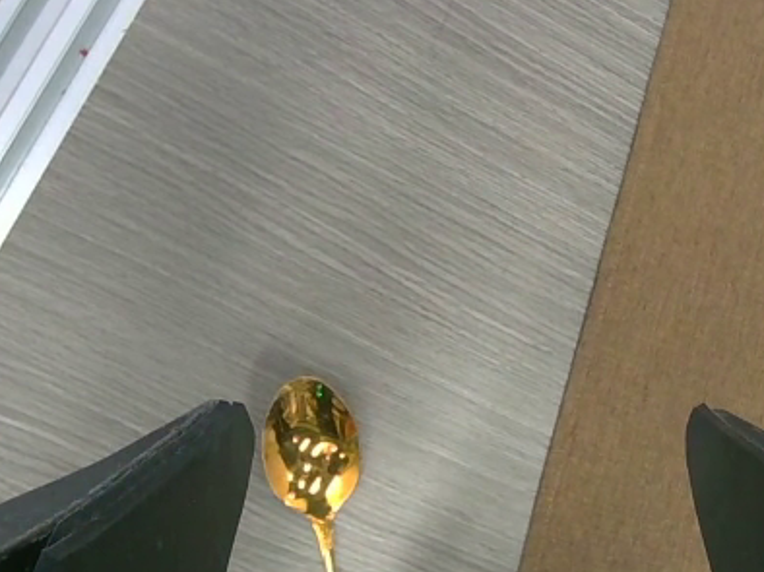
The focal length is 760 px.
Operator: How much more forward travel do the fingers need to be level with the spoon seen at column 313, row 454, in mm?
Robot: About 74 mm along the axis.
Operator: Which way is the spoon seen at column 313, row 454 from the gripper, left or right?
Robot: Left, I think.
